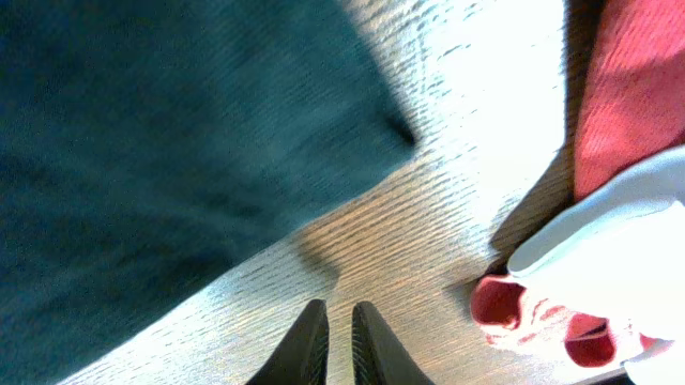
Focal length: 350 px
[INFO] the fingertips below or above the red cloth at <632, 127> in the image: Below
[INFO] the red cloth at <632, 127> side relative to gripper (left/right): Right
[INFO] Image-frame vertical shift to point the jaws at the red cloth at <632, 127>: Up
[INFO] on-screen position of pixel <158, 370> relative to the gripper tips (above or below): Below
